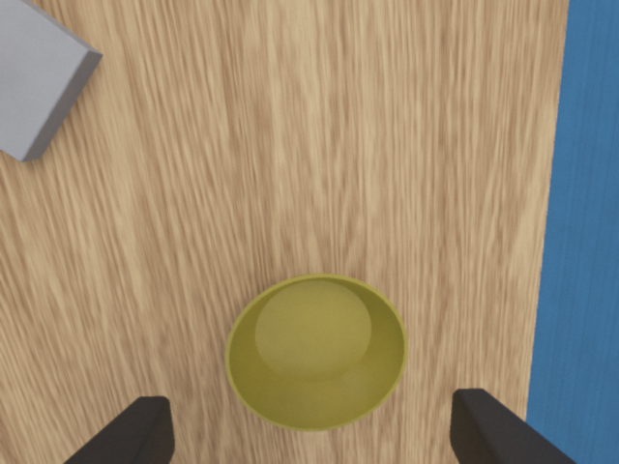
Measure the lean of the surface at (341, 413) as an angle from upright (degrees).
25

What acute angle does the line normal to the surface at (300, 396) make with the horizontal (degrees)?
31

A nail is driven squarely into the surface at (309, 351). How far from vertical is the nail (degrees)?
0

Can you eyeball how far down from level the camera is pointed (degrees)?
72

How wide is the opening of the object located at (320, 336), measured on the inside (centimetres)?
7.9

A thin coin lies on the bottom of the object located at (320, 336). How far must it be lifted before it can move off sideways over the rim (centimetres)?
2.0

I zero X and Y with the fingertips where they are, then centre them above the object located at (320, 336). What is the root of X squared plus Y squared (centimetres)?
4.2

